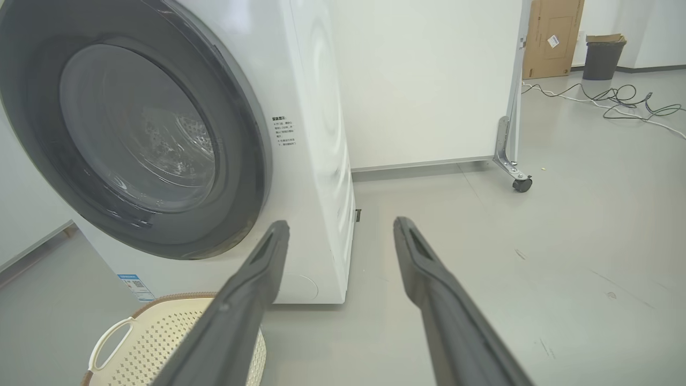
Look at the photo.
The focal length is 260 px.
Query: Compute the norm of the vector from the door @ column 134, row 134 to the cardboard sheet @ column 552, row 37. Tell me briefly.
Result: Close to 339.3 cm.
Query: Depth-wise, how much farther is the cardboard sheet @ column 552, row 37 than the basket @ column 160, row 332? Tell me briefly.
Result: Looks like 188.3 cm.
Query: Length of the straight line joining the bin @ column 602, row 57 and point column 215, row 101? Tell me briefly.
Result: Roughly 320.4 cm.
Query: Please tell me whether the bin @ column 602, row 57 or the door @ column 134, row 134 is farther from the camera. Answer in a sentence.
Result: I'd go with the bin.
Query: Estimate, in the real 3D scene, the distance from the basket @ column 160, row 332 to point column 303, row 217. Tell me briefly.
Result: Looks like 42.5 cm.
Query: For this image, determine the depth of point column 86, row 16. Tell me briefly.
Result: 34.4 cm or so.
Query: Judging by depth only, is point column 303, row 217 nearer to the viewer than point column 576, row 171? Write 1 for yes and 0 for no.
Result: 1
